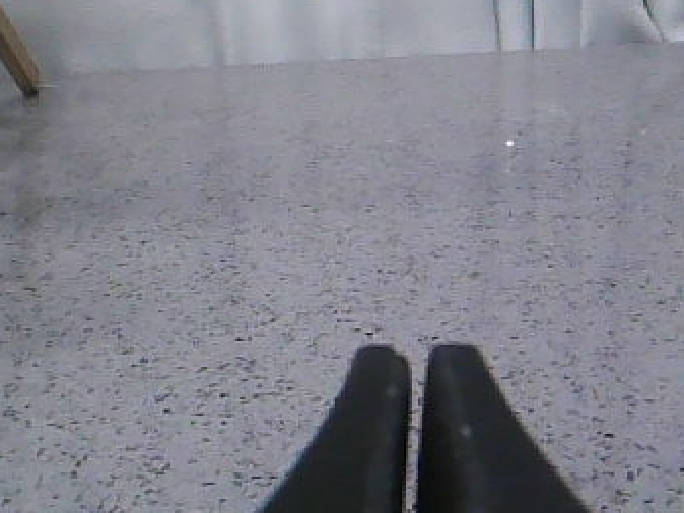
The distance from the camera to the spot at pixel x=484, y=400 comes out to 0.101 m.
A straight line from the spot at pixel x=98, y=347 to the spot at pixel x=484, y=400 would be 0.273 m long.
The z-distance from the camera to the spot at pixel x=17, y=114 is 0.620 m.
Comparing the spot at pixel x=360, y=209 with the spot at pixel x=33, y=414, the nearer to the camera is the spot at pixel x=33, y=414.
